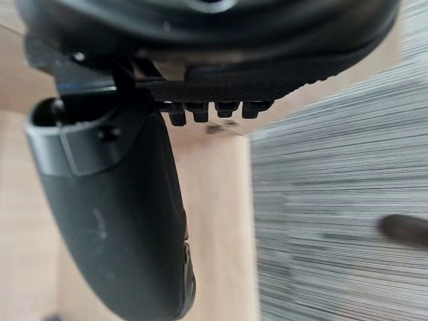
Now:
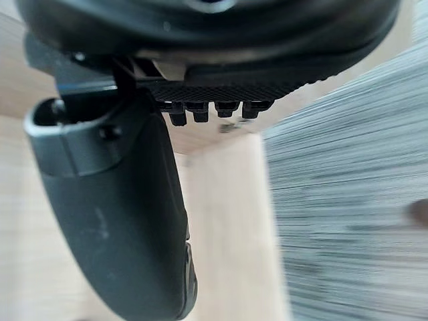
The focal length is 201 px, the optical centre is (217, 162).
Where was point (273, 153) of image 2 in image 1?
[258, 156]
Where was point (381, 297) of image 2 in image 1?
[346, 304]
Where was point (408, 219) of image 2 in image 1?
[377, 232]
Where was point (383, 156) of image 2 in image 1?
[361, 170]
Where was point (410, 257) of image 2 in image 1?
[377, 269]
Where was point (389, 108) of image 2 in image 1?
[372, 123]
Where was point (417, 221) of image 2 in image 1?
[384, 235]
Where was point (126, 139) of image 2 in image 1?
on the gripper
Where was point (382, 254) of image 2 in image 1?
[351, 263]
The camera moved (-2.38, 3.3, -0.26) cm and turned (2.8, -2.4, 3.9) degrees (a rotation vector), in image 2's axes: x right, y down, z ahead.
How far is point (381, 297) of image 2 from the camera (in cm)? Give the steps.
Same point in image 1: (346, 304)
Lens distortion: too large to triangulate
Depth ≈ 47.4 cm
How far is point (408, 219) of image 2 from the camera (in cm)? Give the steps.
Same point in image 1: (377, 232)
Lens distortion: small
Corrected for the turn = (377, 232) rotated by (-2.8, 2.4, -3.9) degrees = (399, 234)
Parallax in y = 234 - 219 = 15 px
Pixels from centre = 234 - 162 = 72 px
Depth = (focal length · move down - pixels from centre · move ahead) / parallax = (201 · 3.3 - 72 · (-0.26)) / 15 = (663.3 - (-18.72)) / 15 = 682.02 / 15 = 45.5 cm
